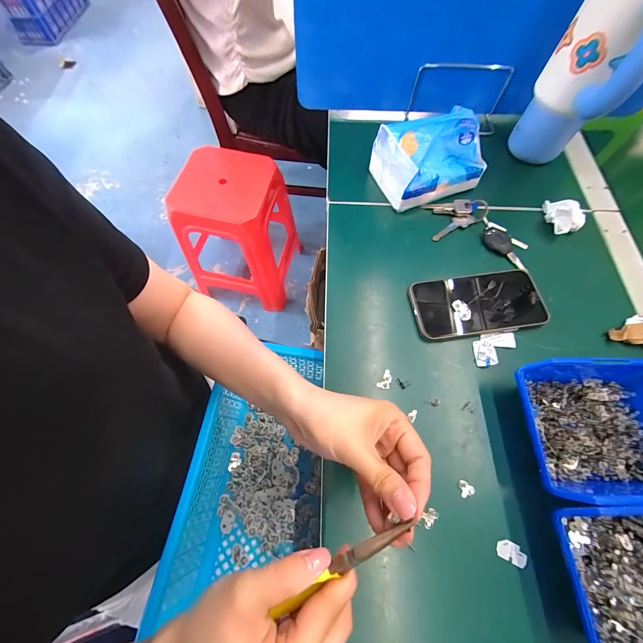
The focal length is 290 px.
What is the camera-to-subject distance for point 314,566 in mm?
182

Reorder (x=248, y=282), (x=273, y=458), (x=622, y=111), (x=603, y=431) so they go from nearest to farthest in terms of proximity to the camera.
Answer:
(x=603, y=431) < (x=273, y=458) < (x=622, y=111) < (x=248, y=282)

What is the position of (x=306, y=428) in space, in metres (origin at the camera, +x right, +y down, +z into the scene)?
(-0.012, 0.083, 0.227)

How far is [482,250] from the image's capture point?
407 mm

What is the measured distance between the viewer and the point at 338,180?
23.66 inches

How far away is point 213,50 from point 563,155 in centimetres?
85.2

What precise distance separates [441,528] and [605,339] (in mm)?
305

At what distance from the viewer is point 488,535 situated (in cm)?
30.6

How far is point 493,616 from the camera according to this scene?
28.5cm

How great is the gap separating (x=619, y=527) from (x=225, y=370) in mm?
397

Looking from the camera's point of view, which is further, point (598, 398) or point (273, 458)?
point (273, 458)

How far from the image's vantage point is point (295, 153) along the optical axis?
0.944 meters

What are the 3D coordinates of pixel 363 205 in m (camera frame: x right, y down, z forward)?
(0.063, -0.177, 0.444)

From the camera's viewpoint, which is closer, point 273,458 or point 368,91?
point 273,458

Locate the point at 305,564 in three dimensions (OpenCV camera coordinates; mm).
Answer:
(-10, 151, 181)

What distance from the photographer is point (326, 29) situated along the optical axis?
18.00 inches

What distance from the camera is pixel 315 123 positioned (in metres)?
0.815

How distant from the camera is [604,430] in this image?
30.1 centimetres

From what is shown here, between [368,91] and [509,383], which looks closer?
[509,383]

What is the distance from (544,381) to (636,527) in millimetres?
139

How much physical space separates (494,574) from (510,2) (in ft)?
2.418

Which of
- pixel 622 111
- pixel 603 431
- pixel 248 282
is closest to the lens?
pixel 603 431

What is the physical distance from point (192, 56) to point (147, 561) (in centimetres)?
106.3
